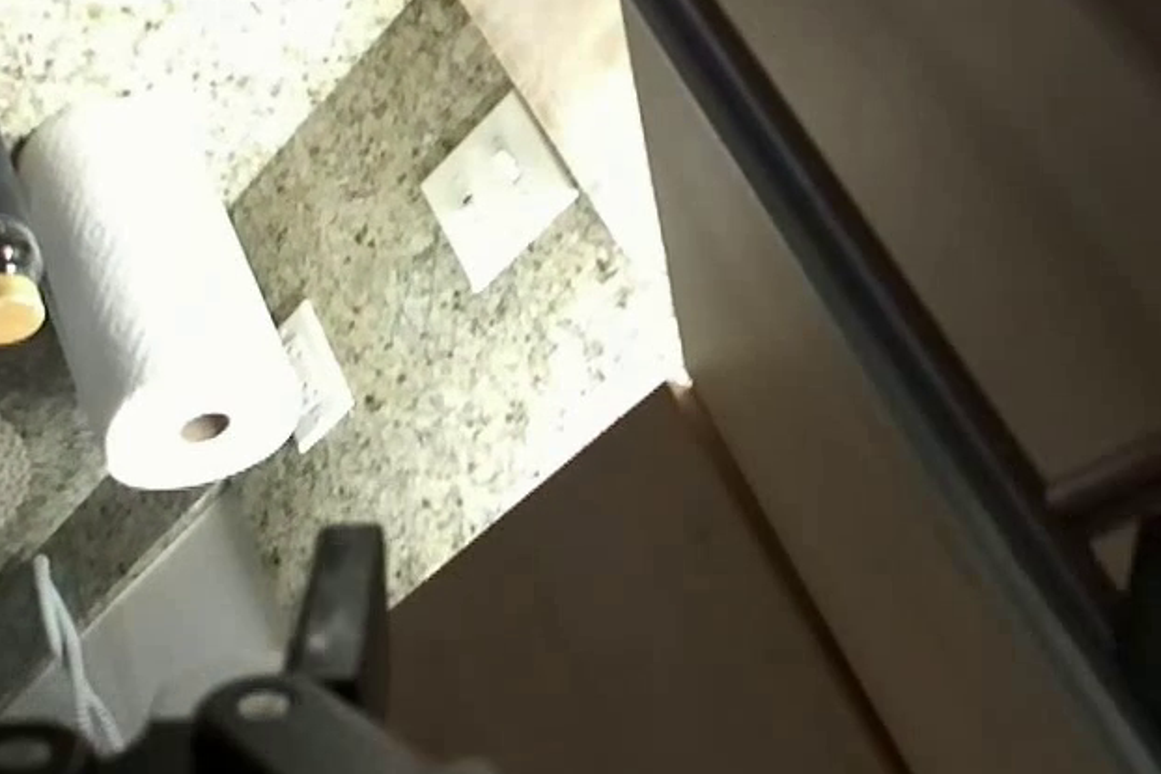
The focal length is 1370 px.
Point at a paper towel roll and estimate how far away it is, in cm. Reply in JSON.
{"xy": [159, 291], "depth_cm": 103.8}
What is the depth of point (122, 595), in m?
1.371
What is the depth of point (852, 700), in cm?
52.2
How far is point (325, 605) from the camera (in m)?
0.135
